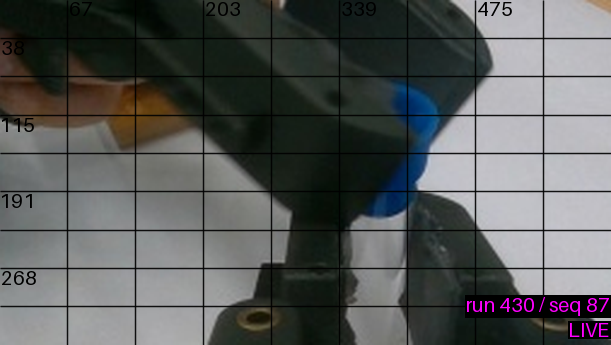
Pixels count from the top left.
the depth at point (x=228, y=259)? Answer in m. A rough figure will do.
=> about 0.25 m
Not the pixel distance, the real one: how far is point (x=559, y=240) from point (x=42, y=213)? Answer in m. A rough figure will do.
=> about 0.26 m
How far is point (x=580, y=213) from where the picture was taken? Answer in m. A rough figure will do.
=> about 0.27 m
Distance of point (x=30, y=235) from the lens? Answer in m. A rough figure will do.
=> about 0.26 m
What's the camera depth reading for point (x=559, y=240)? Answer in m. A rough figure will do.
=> about 0.25 m
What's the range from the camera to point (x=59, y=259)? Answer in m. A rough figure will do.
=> about 0.25 m
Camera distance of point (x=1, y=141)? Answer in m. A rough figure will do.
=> about 0.32 m
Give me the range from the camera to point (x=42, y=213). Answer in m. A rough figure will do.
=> about 0.27 m
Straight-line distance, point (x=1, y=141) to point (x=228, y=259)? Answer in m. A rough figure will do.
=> about 0.17 m
